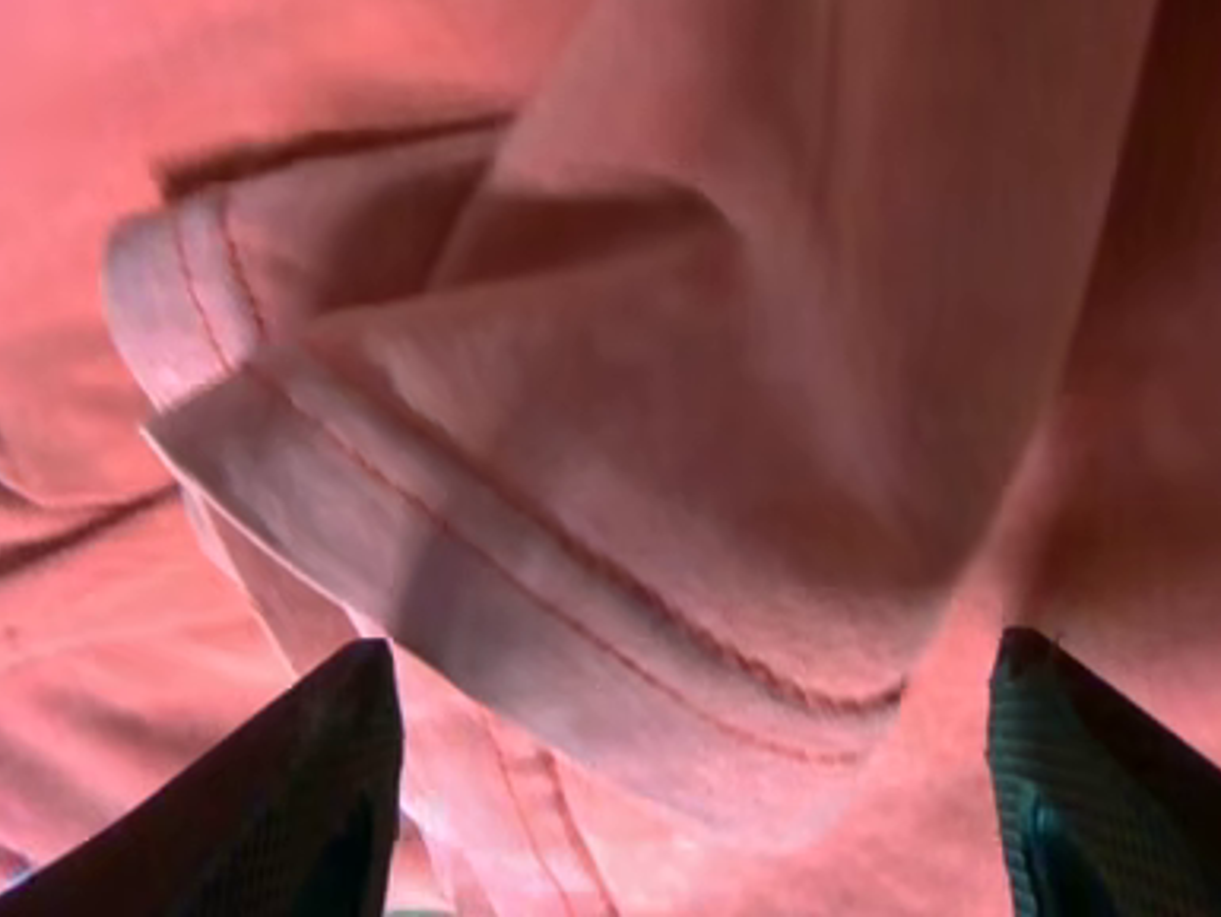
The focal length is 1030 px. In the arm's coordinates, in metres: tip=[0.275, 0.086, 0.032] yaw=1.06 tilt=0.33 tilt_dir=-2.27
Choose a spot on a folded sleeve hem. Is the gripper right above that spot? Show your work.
Folded sleeve hem: pixel (540, 566)
Spot straight below the gripper: (687, 717)
Offset right in the picture ≈ -0.015 m
Offset up in the picture ≈ 0.011 m
Picture right, in the arm's axes = (cos(yaw), sin(yaw)) = (cos(1.06), sin(1.06)) = (0.489, 0.872)
Picture up, in the arm's axes = (-sin(yaw), cos(yaw)) = (-0.872, 0.489)
Move = offset right × picture right + offset up × picture up = -0.015 × (0.489, 0.872) + 0.011 × (-0.872, 0.489) = (-0.017, -0.008) m
Target = tip + move = (0.275, 0.086) + (-0.017, -0.008) = (0.258, 0.078) m
Distance to move = √((-0.017)² + (-0.008)²) = 0.019 m
Lined up (within 0.02 m)? 0.019 < 0.02, so yes
